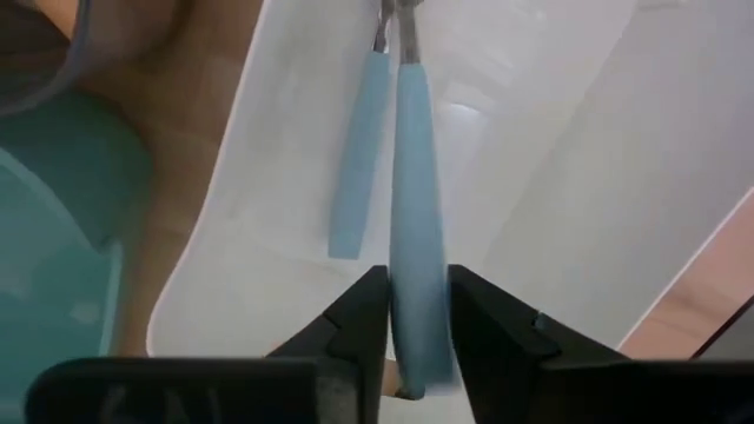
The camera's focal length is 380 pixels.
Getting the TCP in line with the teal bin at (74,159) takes 9.3cm to the left and 3.4cm up.
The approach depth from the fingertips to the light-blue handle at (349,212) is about 6.7cm.
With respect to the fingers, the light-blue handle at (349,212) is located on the left.
